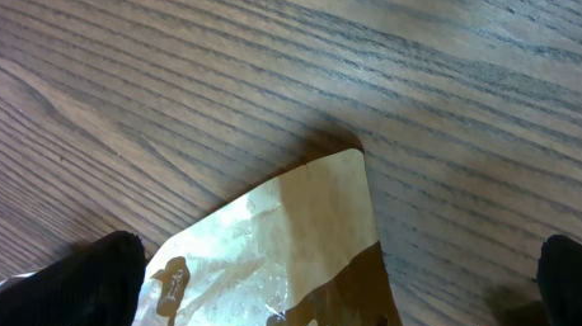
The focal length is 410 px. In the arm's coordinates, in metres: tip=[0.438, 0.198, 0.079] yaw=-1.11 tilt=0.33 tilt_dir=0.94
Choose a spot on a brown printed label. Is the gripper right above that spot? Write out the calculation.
Brown printed label: at (348, 307)
Spot straight below the gripper: (374, 159)
Offset right in the picture: about -0.006 m
Offset up in the picture: about -0.051 m
Picture right, in the arm's axes = (cos(yaw), sin(yaw)) = (cos(-1.11), sin(-1.11)) = (0.445, -0.896)
Picture up, in the arm's axes = (-sin(yaw), cos(yaw)) = (0.896, 0.445)
Move = offset right * picture right + offset up * picture up = -0.006 * (0.445, -0.896) + (-0.051) * (0.896, 0.445) = (-0.048, -0.017) m
New position = tip + move = (0.438, 0.198) + (-0.048, -0.017) = (0.390, 0.181) m
Distance to move = sqrt((-0.048)^2 + (-0.017)^2) = 0.051 m
Lined up (within 0.02 m)? 0.051 >= 0.02, so no
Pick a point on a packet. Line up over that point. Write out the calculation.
Packet: at (272, 269)
Spot straight below the gripper: (374, 159)
Offset right in the picture: about -0.030 m
Offset up in the picture: about -0.030 m
Picture right, in the arm's axes = (cos(yaw), sin(yaw)) = (cos(-1.11), sin(-1.11)) = (0.445, -0.896)
Picture up, in the arm's axes = (-sin(yaw), cos(yaw)) = (0.896, 0.445)
Move = offset right * picture right + offset up * picture up = -0.030 * (0.445, -0.896) + (-0.030) * (0.896, 0.445) = (-0.040, 0.014) m
New position = tip + move = (0.438, 0.198) + (-0.040, 0.014) = (0.398, 0.212) m
Distance to move = sqrt((-0.040)^2 + 0.014^2) = 0.042 m
Lined up before moving (within 0.02 m)? 0.042 >= 0.02, so no
